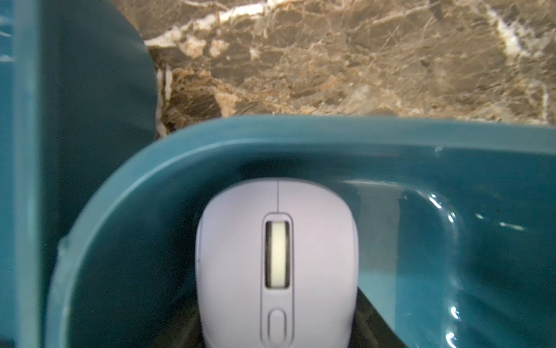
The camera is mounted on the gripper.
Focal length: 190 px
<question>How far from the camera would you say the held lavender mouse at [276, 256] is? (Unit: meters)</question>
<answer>I'd say 0.062 m.</answer>
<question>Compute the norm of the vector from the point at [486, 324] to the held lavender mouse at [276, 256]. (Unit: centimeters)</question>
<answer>Close to 11.7 cm.</answer>
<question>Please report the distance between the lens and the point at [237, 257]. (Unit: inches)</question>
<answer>Estimated at 2.4 in.</answer>
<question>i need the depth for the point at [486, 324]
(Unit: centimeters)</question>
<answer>Its depth is about 9.5 cm.</answer>
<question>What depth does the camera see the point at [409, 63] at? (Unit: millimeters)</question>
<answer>Close to 107 mm.</answer>
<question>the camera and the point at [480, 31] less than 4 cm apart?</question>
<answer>no</answer>
